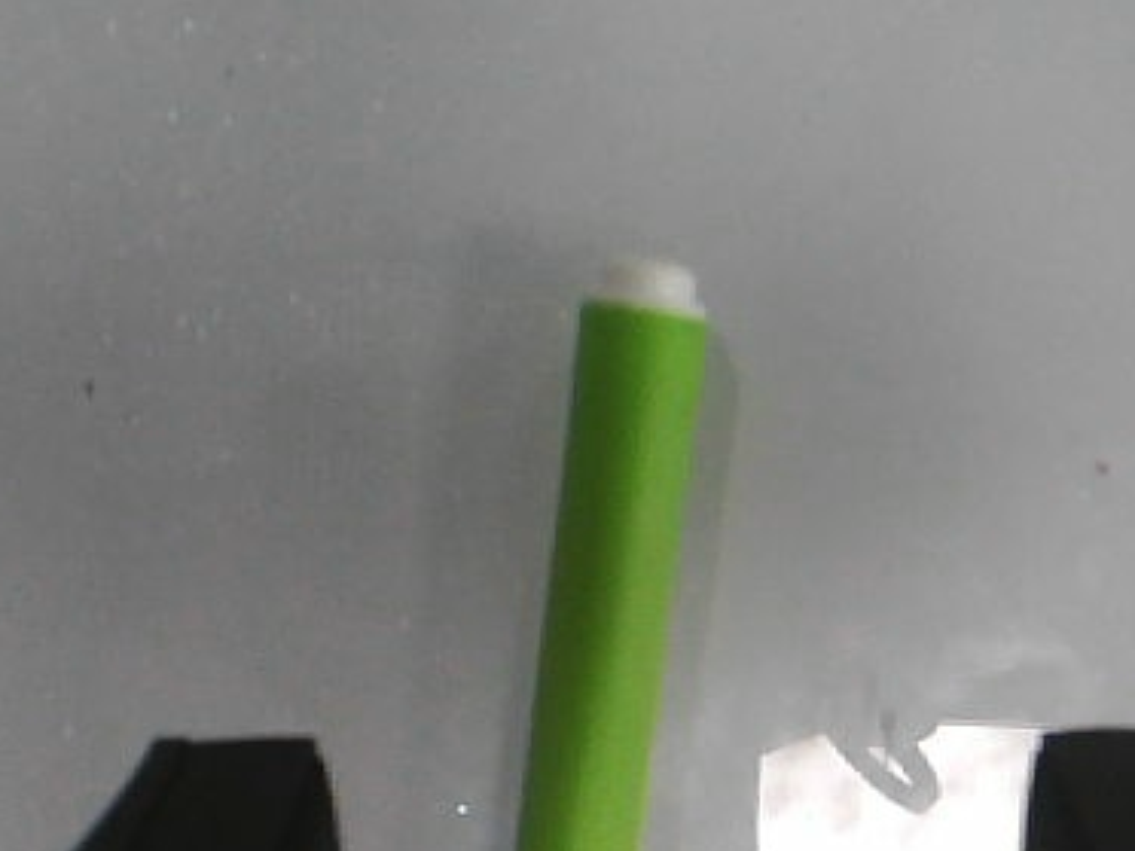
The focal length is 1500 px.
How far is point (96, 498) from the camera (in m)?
0.20
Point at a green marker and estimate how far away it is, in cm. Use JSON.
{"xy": [611, 724], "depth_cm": 18.6}
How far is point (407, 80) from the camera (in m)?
0.20
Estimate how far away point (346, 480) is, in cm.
19.8
